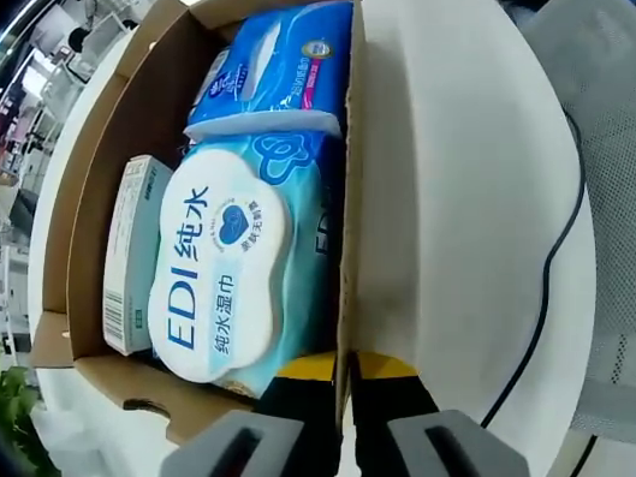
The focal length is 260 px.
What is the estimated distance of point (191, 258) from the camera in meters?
0.100

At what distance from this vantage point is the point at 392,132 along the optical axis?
6.02 inches

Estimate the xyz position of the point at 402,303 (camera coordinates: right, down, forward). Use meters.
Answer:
(0.046, 0.036, 0.133)

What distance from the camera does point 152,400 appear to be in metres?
0.078

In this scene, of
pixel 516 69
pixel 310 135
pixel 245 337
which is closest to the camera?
pixel 245 337

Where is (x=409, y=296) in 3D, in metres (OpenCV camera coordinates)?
(0.050, 0.032, 0.132)

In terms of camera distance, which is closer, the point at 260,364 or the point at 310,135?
the point at 260,364

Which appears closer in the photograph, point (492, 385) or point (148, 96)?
point (492, 385)

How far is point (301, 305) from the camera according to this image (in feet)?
0.327

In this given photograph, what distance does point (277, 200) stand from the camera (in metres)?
0.097

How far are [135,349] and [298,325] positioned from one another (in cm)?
10.1

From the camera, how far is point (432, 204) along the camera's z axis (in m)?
0.138

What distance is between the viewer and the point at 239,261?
9.5 cm

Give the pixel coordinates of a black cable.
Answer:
(545, 285)

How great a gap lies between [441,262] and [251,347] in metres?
0.108

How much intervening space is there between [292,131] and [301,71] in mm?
35

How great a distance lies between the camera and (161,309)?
0.331 ft

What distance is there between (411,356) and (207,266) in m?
0.116
